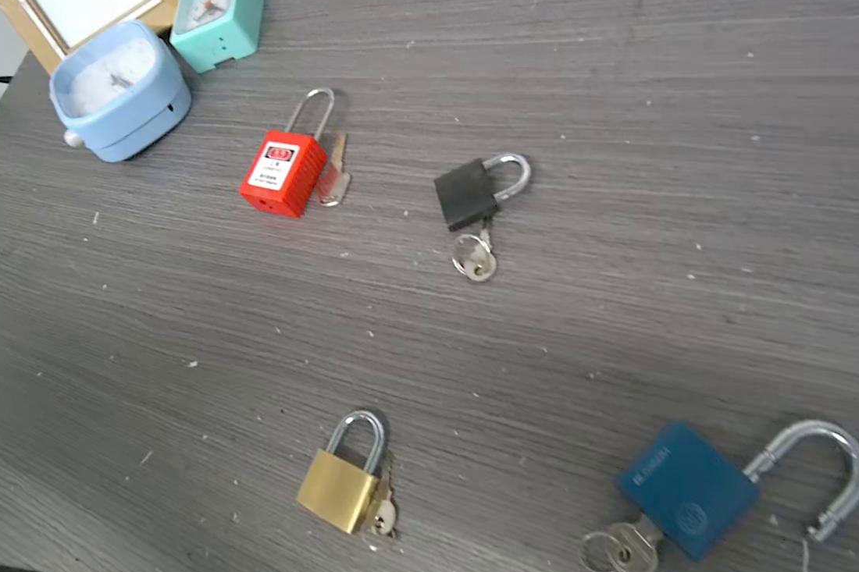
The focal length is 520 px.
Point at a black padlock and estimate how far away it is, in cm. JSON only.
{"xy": [472, 200], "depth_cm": 27.7}
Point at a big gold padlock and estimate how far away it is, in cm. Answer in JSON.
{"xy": [336, 489], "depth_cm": 25.2}
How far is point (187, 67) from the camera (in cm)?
43.6
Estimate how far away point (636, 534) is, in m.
0.203
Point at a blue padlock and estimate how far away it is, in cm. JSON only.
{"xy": [690, 492], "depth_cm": 19.5}
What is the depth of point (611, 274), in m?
0.248
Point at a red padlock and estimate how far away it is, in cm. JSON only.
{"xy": [279, 184], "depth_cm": 32.1}
